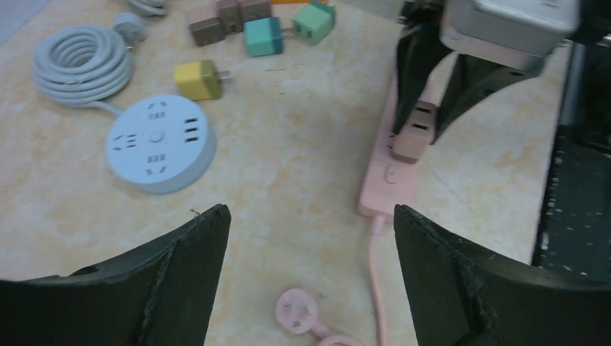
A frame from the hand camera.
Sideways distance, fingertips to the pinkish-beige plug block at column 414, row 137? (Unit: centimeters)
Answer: Right 8.6 cm.
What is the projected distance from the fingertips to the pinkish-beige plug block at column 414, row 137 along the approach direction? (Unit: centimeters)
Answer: Roughly 10.8 cm.
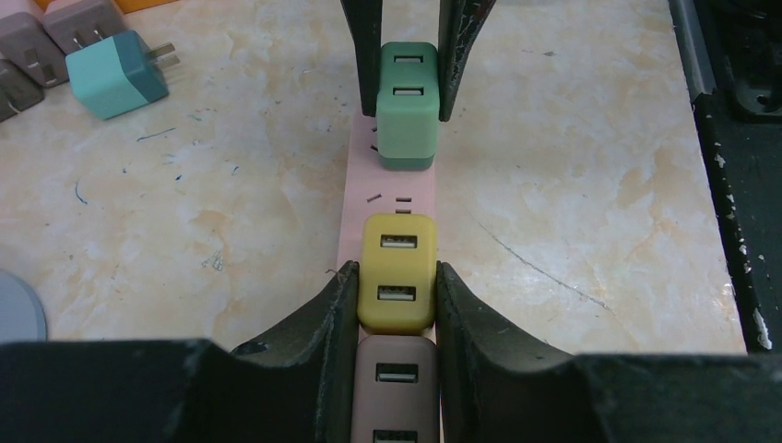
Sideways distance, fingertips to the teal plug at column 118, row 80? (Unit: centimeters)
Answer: Left 16.8 cm.
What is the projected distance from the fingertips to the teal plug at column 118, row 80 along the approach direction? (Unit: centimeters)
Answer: Roughly 13.5 cm.
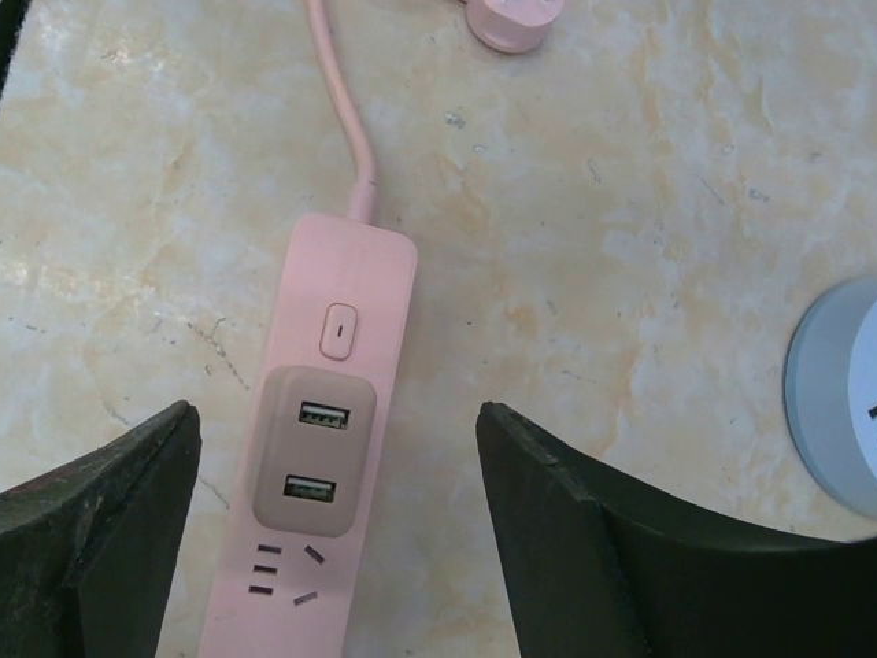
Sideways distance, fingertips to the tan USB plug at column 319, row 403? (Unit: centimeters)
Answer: Left 0.8 cm.
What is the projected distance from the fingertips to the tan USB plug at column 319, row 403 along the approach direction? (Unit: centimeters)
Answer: Roughly 1.9 cm.
